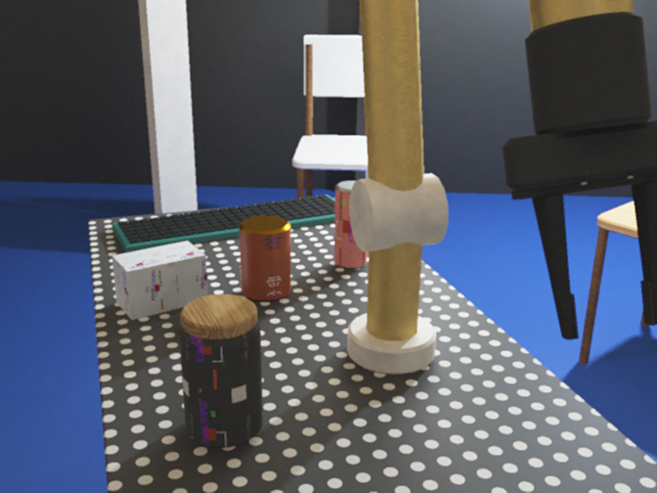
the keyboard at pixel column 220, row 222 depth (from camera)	1349 mm
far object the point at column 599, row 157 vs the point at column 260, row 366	The point at column 260, row 366
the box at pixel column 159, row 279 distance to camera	1020 mm
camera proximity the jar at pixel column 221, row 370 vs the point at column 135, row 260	The jar at pixel column 221, row 370
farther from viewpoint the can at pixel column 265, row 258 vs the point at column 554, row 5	The can at pixel column 265, row 258
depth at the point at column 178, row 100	2768 mm
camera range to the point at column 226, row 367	716 mm
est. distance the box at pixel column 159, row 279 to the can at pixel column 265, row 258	149 mm
